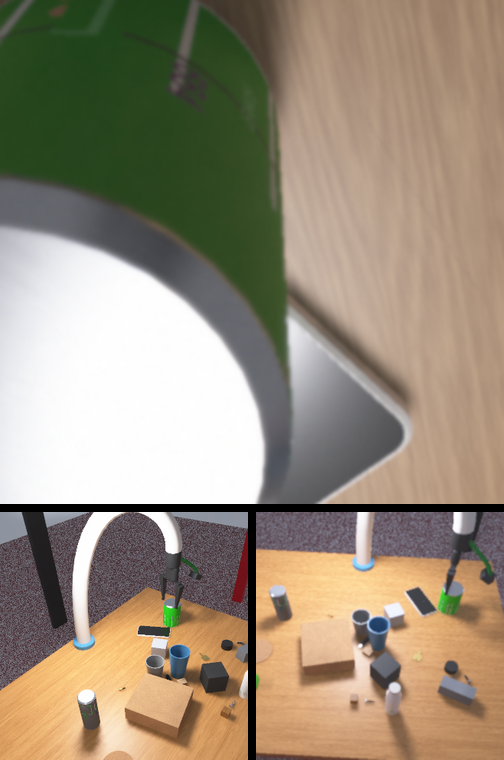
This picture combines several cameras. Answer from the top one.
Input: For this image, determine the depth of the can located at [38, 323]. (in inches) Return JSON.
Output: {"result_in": 4.5}
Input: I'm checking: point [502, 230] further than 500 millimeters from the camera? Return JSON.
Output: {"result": false}
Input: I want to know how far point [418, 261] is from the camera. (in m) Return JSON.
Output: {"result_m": 0.235}
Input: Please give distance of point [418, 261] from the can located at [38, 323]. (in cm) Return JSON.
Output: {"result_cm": 13.8}
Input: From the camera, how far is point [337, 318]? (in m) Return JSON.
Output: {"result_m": 0.243}
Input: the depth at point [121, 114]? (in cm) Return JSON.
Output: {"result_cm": 13.4}
